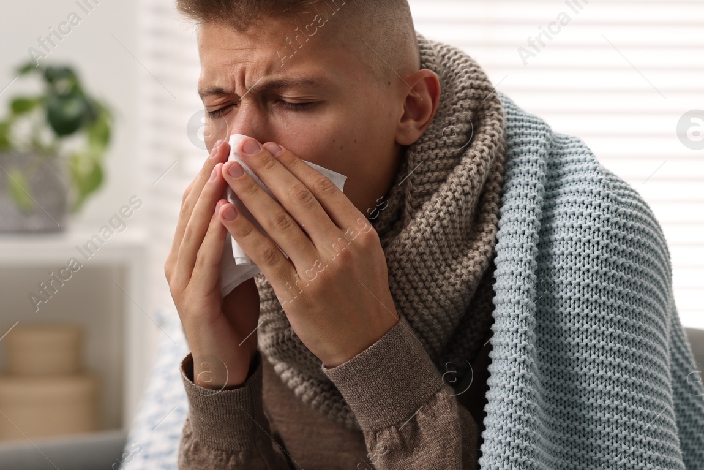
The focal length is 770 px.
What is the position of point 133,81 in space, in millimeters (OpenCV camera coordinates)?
(-655, -458, 2294)

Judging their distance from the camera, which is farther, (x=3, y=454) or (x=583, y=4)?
(x=583, y=4)

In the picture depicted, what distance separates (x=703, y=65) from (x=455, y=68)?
1.42m

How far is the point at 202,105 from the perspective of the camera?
212cm

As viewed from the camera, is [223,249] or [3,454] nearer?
[223,249]

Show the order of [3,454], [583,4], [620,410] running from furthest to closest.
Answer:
1. [583,4]
2. [3,454]
3. [620,410]

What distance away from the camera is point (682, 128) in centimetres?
212

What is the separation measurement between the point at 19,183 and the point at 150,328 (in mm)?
509

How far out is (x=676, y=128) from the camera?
2.14 meters

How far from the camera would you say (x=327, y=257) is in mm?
847

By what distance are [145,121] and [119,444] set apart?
3.24 ft

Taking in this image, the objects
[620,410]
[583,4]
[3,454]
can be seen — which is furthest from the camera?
[583,4]

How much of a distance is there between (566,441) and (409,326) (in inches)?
8.5

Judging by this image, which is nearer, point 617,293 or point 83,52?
point 617,293

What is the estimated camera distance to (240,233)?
860mm

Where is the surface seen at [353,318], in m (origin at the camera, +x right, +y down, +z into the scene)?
(0.00, 0.09, 0.85)

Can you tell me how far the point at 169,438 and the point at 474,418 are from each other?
0.62 meters

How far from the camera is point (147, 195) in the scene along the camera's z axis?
2.15 metres

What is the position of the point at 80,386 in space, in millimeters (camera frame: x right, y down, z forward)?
(-724, 403, 2022)

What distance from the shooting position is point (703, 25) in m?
2.16

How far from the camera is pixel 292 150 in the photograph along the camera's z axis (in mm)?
887

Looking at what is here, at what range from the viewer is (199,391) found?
94 cm

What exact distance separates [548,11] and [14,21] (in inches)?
59.8
